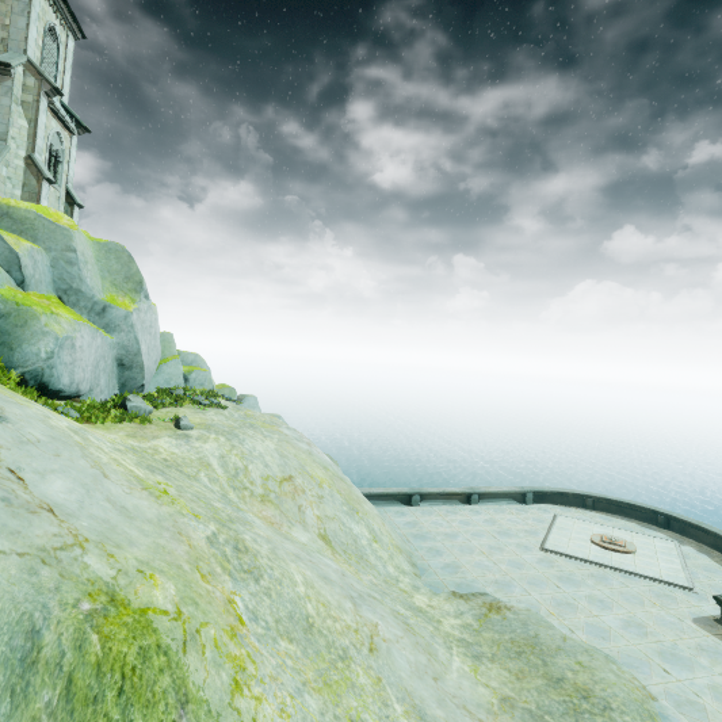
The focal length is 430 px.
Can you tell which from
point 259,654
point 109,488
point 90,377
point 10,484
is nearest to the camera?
point 10,484

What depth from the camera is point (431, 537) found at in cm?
2113

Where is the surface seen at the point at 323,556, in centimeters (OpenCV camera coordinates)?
(-112, 572, 1320)

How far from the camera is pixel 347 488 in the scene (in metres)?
19.2

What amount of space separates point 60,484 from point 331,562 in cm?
832

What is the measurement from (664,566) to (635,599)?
13.2 ft

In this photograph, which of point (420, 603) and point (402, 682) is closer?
point (402, 682)

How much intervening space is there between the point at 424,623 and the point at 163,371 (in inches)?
658

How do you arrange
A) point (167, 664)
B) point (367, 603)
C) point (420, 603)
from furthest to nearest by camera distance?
1. point (420, 603)
2. point (367, 603)
3. point (167, 664)

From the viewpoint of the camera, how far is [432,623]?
13.3 m

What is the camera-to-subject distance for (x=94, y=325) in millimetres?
17164

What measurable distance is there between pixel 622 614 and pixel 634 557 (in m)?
5.59

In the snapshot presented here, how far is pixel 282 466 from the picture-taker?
15983 millimetres

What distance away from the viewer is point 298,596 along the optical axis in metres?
9.17

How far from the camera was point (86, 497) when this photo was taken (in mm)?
6846

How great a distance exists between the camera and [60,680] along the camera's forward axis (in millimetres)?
4576

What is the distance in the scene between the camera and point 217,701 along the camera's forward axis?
5.61 metres

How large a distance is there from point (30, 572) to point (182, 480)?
6.16 metres

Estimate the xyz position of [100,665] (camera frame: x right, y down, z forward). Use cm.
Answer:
(-274, 319, 476)

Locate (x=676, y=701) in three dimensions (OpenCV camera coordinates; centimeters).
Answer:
(823, 881, 1188)

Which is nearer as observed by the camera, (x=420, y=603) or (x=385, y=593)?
(x=385, y=593)

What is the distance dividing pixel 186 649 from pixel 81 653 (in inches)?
50.6

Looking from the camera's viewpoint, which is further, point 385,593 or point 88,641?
point 385,593
